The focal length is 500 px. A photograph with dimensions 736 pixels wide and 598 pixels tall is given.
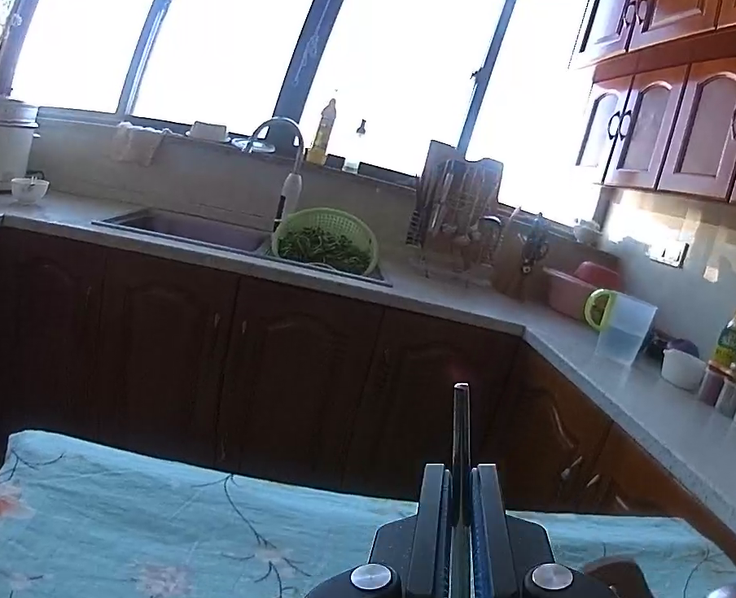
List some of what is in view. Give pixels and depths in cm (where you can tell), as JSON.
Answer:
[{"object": "dish rack", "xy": [462, 210], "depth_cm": 190.0}, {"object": "thin metal utensil", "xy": [460, 425]}, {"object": "green colander", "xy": [323, 238], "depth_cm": 158.0}, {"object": "floral tablecloth", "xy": [87, 567], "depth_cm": 29.0}, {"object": "jug", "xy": [625, 329], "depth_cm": 133.1}]

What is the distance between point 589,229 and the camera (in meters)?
2.02

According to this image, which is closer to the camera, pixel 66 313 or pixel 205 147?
pixel 66 313

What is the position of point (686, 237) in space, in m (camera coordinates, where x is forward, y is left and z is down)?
(1.528, -1.114, -0.245)

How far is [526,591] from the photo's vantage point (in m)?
0.07

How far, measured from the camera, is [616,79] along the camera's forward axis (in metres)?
1.70

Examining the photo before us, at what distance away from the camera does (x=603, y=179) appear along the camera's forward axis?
5.814 feet

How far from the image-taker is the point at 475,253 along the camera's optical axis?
194.4 cm

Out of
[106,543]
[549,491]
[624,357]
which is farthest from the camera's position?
[624,357]

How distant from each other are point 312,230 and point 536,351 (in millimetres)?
789

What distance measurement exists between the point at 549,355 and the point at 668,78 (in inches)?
42.08

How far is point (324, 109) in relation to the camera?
1.86 meters

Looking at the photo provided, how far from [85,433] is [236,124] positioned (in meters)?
1.27

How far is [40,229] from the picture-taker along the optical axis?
1.16 m

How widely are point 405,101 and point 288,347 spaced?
120.0cm

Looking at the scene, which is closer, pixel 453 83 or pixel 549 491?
pixel 549 491

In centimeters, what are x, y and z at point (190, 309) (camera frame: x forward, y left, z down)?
(124.1, 45.8, 1.9)

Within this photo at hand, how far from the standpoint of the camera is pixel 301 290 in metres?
1.26
